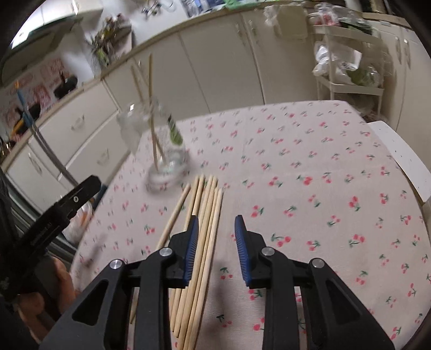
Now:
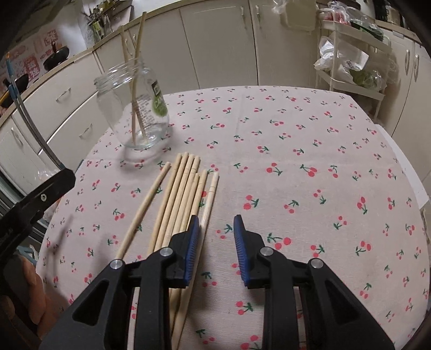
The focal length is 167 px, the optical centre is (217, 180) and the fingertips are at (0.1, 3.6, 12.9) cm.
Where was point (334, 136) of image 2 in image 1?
[329, 145]
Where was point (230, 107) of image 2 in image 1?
[237, 130]
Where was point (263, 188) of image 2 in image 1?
[266, 198]
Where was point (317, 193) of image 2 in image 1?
[313, 198]
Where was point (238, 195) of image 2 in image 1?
[246, 206]
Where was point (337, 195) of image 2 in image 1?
[331, 198]
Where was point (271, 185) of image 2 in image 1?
[273, 196]
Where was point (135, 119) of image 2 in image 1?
[156, 149]
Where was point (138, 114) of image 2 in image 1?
[157, 144]
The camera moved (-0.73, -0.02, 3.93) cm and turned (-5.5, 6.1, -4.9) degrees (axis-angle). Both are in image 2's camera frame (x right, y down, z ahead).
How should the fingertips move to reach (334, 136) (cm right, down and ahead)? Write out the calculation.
In image 1: (329, 145)
Lens distortion: too large to triangulate
Estimated depth ≈ 17.7 cm
Right of the camera ≈ 15.8 cm
Down from the camera ≈ -5.9 cm
From the fingertips = (right, down, depth) − fingertips = (15.8, -5.9, 17.7) − (0.1, 3.6, 12.9) = (15.7, -9.5, 4.8) cm
Would the fingertips close on that exact spot? no
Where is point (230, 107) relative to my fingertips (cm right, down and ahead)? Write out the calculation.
In image 1: (237, 130)
Lens distortion: small
Without the rotation = (237, 130) rotated by (5.5, -6.1, 4.9) degrees = (224, 114)
Shift in y = 114 − 107 = 7 px, too small to triangulate
Estimated depth ≈ 24.9 cm
Right of the camera ≈ 2.2 cm
Down from the camera ≈ -11.8 cm
From the fingertips = (right, down, depth) − fingertips = (2.2, -11.8, 24.9) − (0.1, 3.6, 12.9) = (2.1, -15.4, 12.0) cm
Would the fingertips close on that exact spot? no
